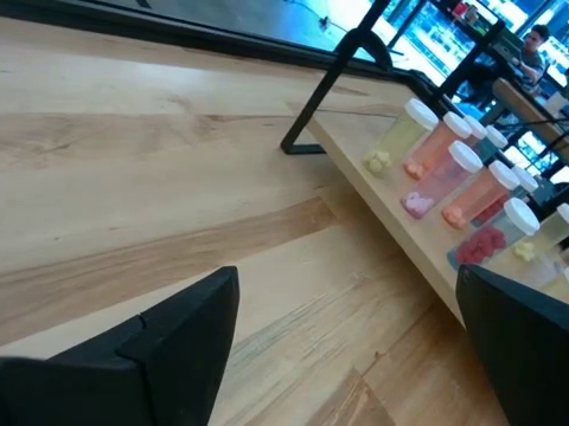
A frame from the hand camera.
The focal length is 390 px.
- The pink bottle seen at <460, 165> would end up on which side, left or right, if the picture were turned through 360°?
= right
- Dragging the pink bottle seen at <460, 165> to the right in the image: toward the centre or away from the centre?
= away from the centre
